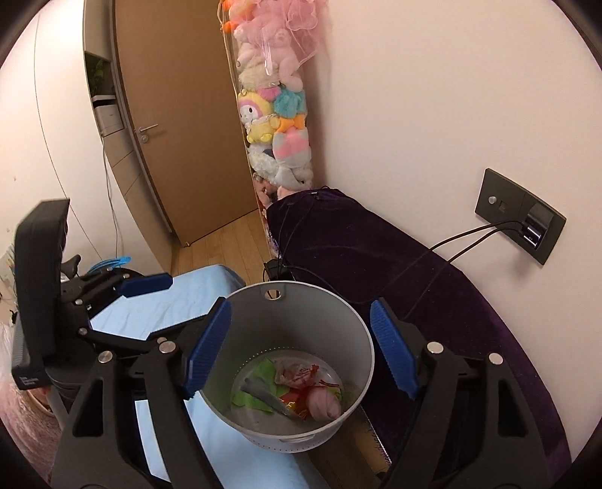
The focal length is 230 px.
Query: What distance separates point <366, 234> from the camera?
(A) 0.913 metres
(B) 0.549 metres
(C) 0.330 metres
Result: B
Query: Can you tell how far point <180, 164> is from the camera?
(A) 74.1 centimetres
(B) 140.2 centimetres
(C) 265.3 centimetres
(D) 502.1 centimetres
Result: B
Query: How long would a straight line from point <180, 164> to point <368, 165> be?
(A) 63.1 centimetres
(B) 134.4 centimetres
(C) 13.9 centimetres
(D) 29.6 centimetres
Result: B
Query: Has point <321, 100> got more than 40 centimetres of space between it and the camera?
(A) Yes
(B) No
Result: A
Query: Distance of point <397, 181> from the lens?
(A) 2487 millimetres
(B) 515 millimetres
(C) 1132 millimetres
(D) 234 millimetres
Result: B
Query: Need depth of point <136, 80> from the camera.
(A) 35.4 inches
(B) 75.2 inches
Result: A
